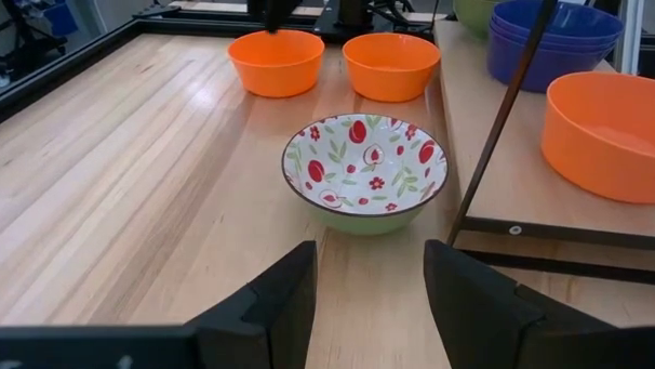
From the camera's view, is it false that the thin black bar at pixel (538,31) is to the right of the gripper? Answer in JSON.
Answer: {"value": "no"}
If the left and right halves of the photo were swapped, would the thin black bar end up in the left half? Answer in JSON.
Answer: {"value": "yes"}
